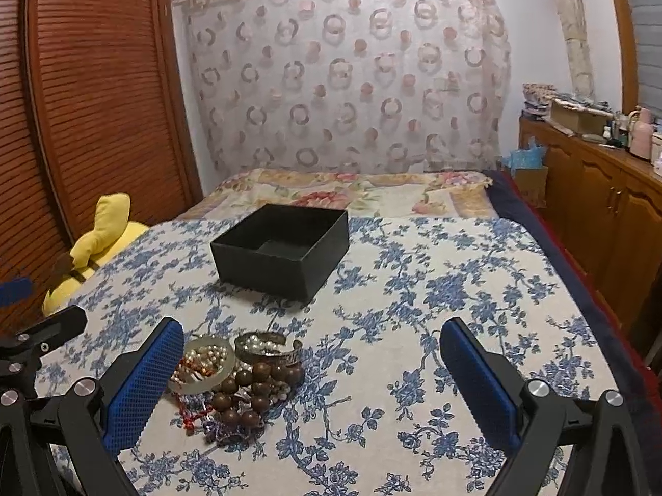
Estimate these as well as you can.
The black box has a width of 0.16 m.
In the real scene, the floral cover @ (447, 192) and the blue floral cloth @ (377, 457) are separated by 1.24 m, point to point.
Of the blue floral cloth and the black box, the camera is farther from the black box.
